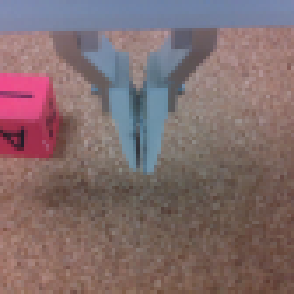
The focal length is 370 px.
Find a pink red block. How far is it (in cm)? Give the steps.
Location: (22, 120)
Endpoints: (29, 75), (29, 155)
Size in pixels = 155 − 75 = 80 px
True size ≈ 4.6 cm
Distance from the camera = focal length × true size / size in pixels = 370 × 4.6 / 80 = 21.3 cm
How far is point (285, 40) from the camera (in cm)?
30.0
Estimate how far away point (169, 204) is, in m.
0.206
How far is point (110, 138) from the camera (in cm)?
23.2
